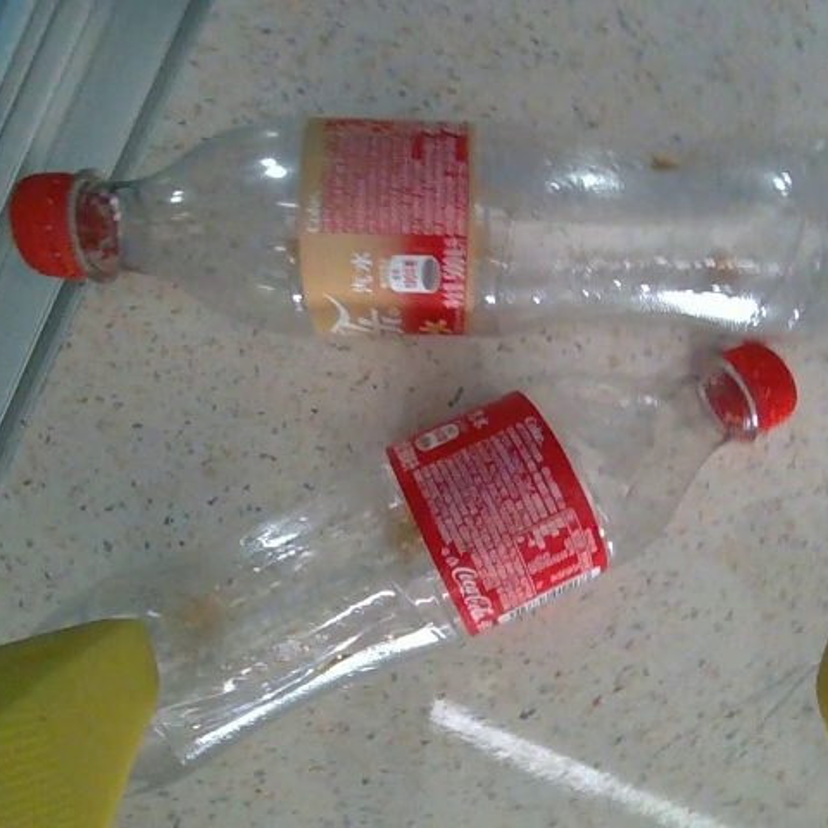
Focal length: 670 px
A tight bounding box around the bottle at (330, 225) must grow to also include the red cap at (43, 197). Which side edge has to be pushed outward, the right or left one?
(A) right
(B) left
(B)
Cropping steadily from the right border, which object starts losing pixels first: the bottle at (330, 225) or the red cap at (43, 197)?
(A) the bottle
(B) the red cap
(A)
